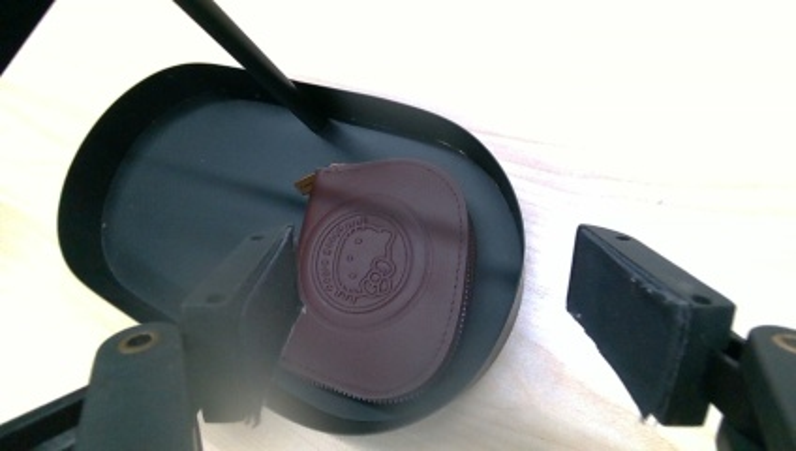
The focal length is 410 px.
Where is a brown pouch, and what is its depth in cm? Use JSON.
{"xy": [385, 241], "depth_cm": 18.3}
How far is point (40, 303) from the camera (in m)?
0.274
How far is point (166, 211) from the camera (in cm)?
26.7
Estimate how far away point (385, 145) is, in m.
0.229
